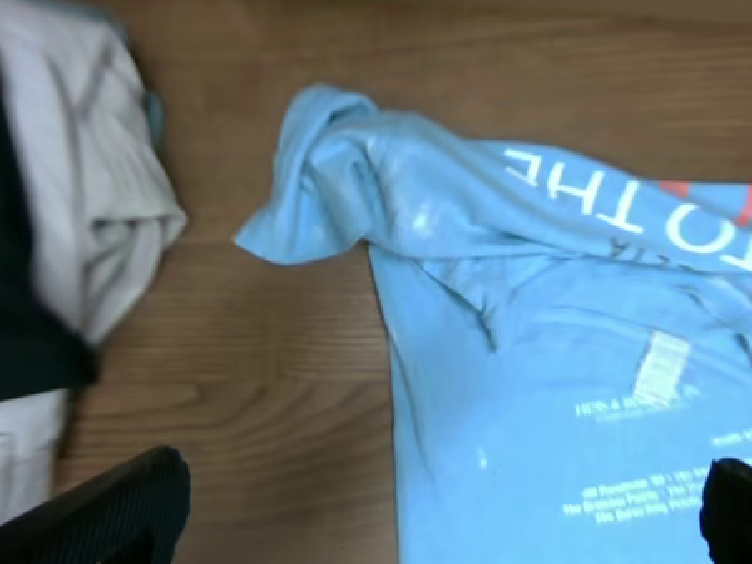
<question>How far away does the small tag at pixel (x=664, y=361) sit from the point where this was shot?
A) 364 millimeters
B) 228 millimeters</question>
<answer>A)</answer>
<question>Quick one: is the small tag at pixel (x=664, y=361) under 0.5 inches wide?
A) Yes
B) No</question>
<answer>B)</answer>
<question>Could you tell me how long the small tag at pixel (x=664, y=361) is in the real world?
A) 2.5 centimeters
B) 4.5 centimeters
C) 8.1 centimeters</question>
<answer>B)</answer>
